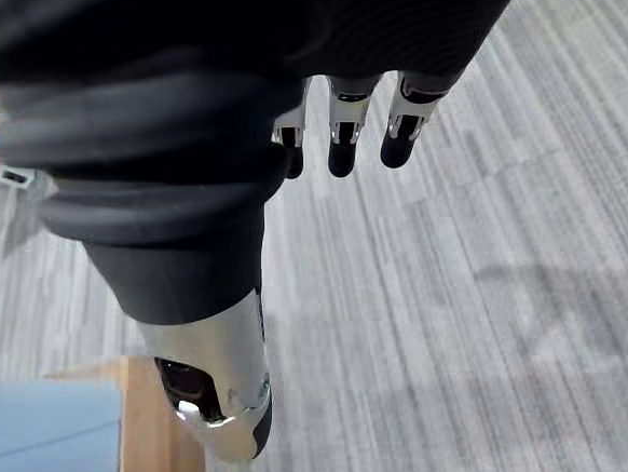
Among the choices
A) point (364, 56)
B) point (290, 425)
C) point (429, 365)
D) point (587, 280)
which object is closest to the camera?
point (364, 56)

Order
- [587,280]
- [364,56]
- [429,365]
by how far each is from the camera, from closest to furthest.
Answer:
[364,56] → [587,280] → [429,365]

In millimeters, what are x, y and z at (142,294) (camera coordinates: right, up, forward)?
(-32, -11, 59)

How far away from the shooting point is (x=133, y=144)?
1.84 inches

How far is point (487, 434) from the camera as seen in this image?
0.496m

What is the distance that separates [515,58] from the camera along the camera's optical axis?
1.998ft

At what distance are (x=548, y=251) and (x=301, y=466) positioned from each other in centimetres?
57.9

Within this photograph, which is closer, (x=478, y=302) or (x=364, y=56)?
(x=364, y=56)

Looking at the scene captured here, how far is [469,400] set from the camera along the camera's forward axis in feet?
1.698

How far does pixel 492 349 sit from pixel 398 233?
246mm

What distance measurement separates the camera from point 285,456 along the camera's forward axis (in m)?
0.645

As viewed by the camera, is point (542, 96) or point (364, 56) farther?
point (542, 96)

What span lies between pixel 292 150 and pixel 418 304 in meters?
0.507

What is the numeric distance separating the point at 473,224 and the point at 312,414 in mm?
467

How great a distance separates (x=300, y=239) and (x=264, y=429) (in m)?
0.675

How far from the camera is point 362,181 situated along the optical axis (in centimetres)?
71.6

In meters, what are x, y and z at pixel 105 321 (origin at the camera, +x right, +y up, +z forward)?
(-0.732, -0.299, 1.093)

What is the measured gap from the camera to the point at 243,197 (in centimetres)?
5.7

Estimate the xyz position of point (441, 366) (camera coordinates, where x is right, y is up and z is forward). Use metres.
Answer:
(0.210, -0.216, 0.549)

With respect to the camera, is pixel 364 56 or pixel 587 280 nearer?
pixel 364 56

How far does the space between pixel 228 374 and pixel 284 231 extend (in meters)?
0.721

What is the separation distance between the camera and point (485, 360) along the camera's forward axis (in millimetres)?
521

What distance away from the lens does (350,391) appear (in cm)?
61.3
